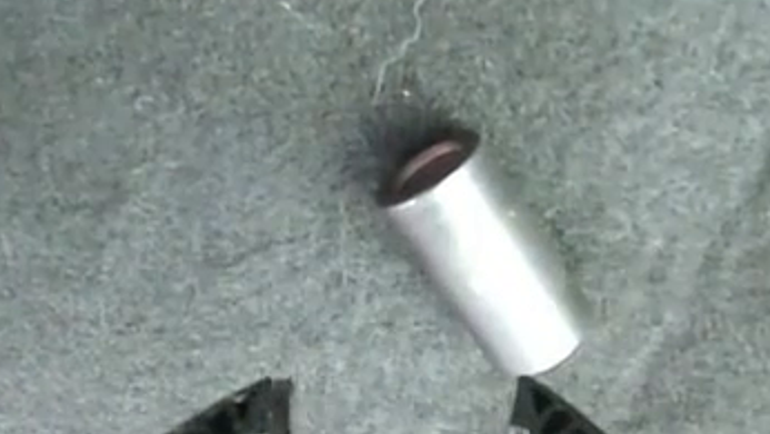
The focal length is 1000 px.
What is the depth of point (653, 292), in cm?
16.1
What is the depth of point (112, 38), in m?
0.149
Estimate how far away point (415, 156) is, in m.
0.154
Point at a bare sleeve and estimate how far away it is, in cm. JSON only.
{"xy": [484, 254], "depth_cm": 14.6}
